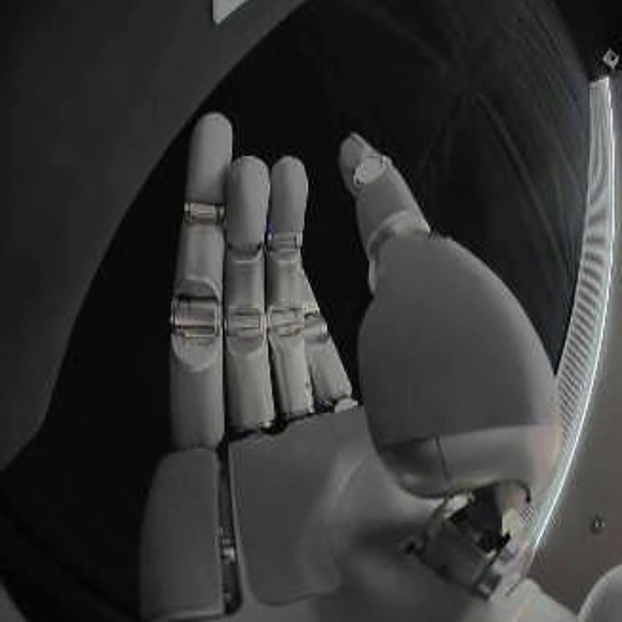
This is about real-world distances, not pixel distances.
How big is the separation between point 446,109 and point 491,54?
524 mm

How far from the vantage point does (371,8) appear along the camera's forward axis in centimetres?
56.9

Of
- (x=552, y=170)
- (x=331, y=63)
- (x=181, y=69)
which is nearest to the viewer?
(x=181, y=69)

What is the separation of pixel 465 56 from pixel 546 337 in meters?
1.18

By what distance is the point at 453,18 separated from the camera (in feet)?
2.12

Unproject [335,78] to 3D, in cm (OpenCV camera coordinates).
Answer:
(5.1, -51.2, 57.8)

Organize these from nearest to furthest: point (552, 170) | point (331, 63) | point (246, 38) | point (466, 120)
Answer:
point (246, 38)
point (331, 63)
point (466, 120)
point (552, 170)

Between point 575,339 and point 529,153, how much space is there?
91.9cm

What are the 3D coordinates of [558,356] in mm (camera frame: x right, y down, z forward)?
(1381, 279, 1002)

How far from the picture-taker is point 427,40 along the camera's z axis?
2.072ft

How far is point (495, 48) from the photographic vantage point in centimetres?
71.8

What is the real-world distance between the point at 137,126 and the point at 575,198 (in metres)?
2.06

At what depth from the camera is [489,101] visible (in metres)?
0.73

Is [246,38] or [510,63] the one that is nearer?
[246,38]

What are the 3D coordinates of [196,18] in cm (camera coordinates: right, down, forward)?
(-10.6, -18.4, 14.3)

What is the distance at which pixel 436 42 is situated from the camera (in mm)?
642

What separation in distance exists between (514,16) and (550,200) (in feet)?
3.23

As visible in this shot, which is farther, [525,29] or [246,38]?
[525,29]

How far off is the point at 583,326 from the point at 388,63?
5.104 ft

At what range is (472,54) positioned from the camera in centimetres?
68.9

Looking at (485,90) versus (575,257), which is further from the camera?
(575,257)

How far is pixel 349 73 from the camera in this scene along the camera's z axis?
0.58m

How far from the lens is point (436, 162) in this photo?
690 mm
